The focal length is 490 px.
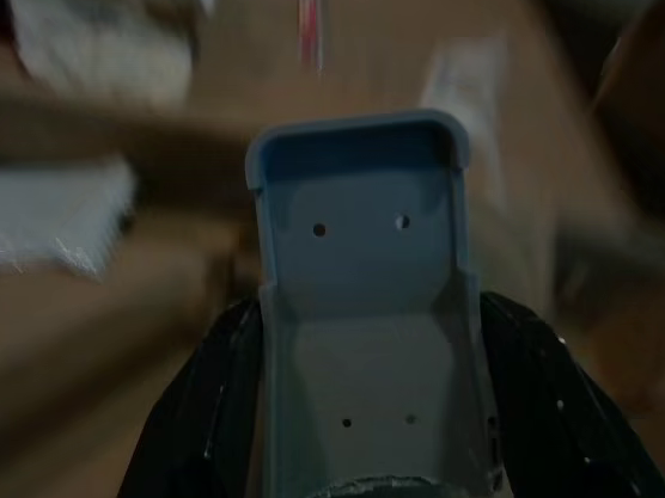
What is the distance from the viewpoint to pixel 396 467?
0.098 metres

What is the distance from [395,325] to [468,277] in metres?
0.019

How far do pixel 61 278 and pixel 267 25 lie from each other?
19.7cm

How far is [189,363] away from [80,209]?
81 mm

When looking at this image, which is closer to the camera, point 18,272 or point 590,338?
point 18,272

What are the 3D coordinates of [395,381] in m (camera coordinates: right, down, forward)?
(0.014, 0.028, 0.104)

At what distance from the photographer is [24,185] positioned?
0.139 m

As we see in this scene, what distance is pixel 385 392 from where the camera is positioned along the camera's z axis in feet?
0.340

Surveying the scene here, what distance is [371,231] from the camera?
0.361ft

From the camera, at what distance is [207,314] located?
14.1 centimetres

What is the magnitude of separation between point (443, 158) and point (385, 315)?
3.8 cm

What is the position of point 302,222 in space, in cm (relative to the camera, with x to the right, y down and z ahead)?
(-0.7, -0.6, 11.2)

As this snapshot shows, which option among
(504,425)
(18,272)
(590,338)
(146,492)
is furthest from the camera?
(590,338)

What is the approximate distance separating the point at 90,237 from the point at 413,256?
90 millimetres

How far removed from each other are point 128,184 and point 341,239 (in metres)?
0.081

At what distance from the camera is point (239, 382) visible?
0.085 m

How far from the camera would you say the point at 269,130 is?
10.9 cm

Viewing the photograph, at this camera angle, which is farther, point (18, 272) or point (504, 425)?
point (18, 272)

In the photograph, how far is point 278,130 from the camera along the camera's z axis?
0.109 metres

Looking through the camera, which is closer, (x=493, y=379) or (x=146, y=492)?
(x=146, y=492)

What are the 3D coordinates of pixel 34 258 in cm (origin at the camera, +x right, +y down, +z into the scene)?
(-7.9, 0.3, 12.6)

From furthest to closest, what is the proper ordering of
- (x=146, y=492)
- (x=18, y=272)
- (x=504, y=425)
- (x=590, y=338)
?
(x=590, y=338) > (x=18, y=272) > (x=504, y=425) > (x=146, y=492)

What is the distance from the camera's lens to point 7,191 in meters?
0.135
